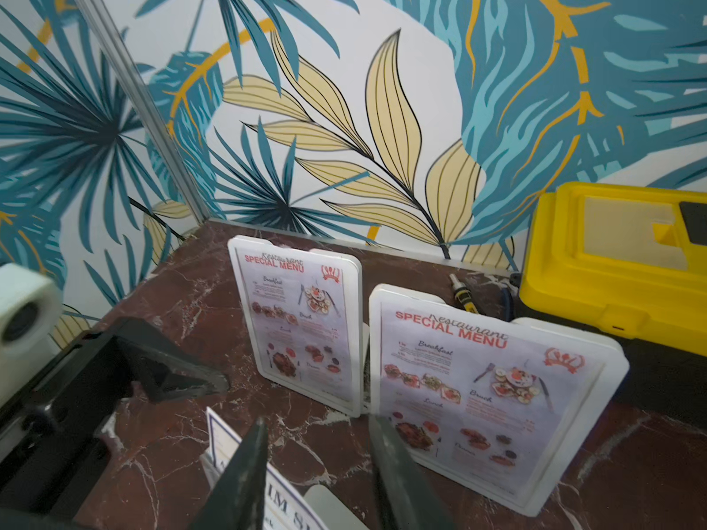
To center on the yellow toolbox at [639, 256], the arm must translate right.
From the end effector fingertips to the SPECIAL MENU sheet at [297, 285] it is 24.5 centimetres.
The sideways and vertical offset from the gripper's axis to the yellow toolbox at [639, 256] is 28.7 centimetres to the right and 2.9 centimetres down.
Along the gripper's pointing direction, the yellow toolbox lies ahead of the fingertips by 18.1 centimetres.
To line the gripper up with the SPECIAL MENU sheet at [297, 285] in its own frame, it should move 2.6 centimetres to the left and 8.7 centimetres down.
